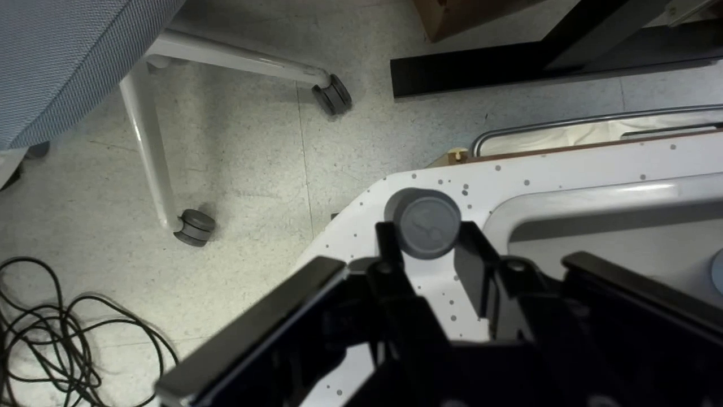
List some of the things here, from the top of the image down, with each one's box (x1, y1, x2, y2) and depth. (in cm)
gray office chair: [0, 0, 351, 246], 35.4 cm
black metal stand: [390, 0, 723, 98], 59.8 cm
gray plastic sink: [484, 175, 723, 308], 29.0 cm
black cable: [0, 257, 178, 407], 84.7 cm

